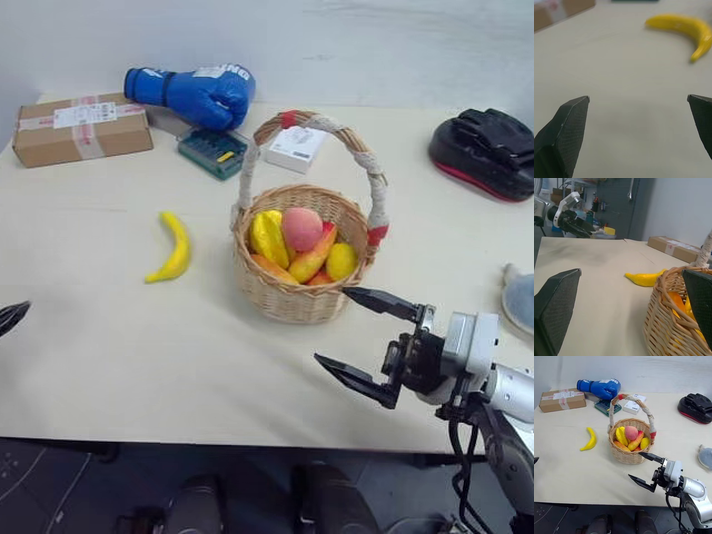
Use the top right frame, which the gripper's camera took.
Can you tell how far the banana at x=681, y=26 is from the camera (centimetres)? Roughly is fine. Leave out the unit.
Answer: 26
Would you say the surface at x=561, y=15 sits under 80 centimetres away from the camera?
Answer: yes
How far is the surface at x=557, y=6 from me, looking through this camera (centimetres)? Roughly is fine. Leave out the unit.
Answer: 39
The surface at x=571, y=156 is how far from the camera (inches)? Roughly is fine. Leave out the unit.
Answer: 3
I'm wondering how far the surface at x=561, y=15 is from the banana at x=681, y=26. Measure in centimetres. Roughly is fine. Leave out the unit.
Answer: 33
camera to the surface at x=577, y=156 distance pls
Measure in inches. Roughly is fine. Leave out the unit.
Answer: 3
